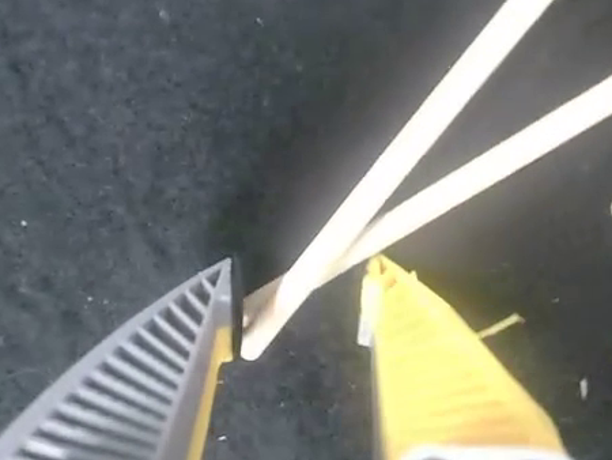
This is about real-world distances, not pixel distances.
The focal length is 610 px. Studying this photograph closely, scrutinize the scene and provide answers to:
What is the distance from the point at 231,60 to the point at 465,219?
2.19 inches

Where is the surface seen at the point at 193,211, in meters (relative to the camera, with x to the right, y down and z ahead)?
(-0.023, -0.004, 0.127)

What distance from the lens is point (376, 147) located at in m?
0.118

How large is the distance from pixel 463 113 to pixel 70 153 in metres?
0.079

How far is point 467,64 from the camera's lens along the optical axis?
0.113 metres

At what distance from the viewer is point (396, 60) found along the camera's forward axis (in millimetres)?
113

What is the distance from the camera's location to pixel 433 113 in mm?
116

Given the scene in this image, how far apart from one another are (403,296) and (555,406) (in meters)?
0.045

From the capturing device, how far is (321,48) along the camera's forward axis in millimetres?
113

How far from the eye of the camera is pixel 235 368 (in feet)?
0.452

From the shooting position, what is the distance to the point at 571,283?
0.405 ft

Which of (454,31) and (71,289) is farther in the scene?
(71,289)

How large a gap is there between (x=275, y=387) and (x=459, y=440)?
0.200ft

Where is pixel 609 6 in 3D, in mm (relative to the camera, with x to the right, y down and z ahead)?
(55, -40, 109)

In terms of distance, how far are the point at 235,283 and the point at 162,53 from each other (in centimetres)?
4.7

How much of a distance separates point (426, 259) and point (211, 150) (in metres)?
0.049

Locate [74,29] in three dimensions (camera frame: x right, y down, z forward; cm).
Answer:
(-4.4, -3.9, 11.8)

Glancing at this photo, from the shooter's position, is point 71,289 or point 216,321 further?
point 71,289

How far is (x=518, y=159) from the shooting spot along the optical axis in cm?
11.8

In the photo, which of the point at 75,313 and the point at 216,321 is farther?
the point at 75,313

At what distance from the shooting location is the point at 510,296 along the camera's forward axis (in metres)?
0.126
